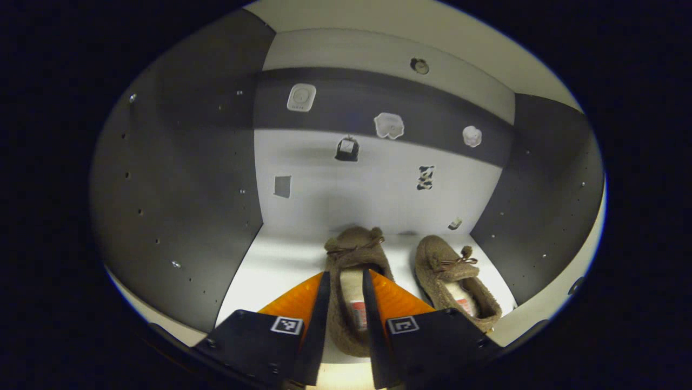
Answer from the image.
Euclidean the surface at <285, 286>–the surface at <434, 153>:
348 mm.
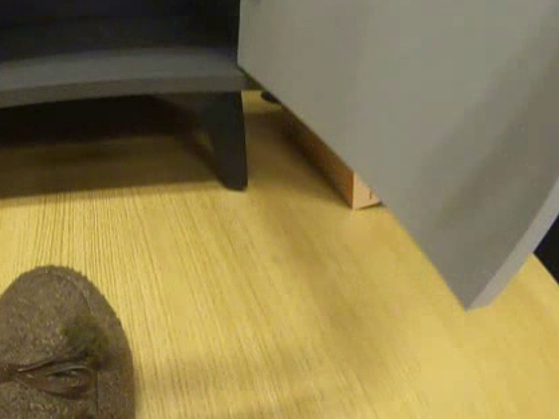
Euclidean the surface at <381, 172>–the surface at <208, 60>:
217 mm.
